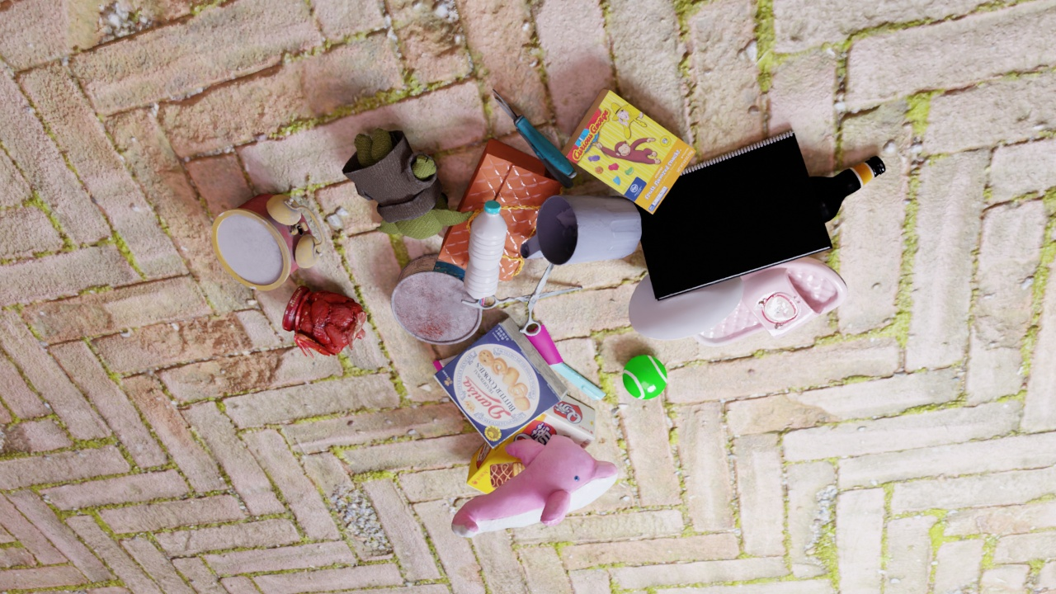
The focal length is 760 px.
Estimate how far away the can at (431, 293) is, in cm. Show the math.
Edge pixels: (391, 311), (482, 311)
Real size ≈ 12.9 cm
Size in pixels = 482 − 391 = 91 px
Depth = focal length × real size / size in pixels = 760 × 12.9 / 91 = 107.7 cm
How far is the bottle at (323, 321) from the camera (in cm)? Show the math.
Edge pixels: (282, 320), (366, 320)
Real size ≈ 12.2 cm
Size in pixels = 366 − 282 = 84 px
Depth = focal length × real size / size in pixels = 760 × 12.2 / 84 = 110.4 cm
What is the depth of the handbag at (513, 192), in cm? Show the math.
Edge pixels: (518, 150), (464, 269)
Real size ≈ 17.0 cm
Size in pixels = √((518 − 464)² + (269 − 150)²) = 131 px
Depth = focal length × real size / size in pixels = 760 × 17.0 / 131 = 98.6 cm
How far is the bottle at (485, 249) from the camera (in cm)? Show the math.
Edge pixels: (494, 200), (475, 299)
Real size ≈ 12.6 cm
Size in pixels = √((494 − 475)² + (299 − 200)²) = 101 px
Depth = focal length × real size / size in pixels = 760 × 12.6 / 101 = 94.8 cm
